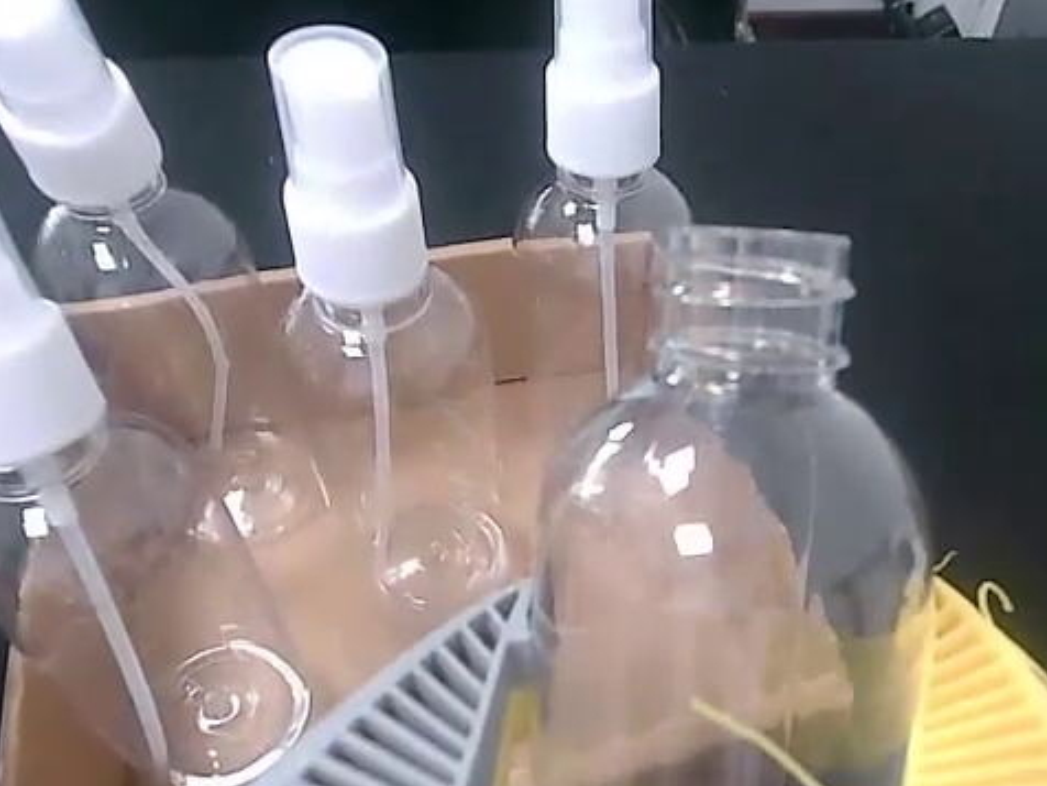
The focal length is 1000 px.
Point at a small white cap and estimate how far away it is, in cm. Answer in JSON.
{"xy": [350, 188], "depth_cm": 16.1}
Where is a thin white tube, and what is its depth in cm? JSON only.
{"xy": [126, 219], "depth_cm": 20.1}
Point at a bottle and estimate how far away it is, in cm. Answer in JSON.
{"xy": [731, 577], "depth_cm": 9.8}
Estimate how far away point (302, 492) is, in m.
0.290
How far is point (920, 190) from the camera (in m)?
0.435
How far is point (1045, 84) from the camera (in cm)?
50.0
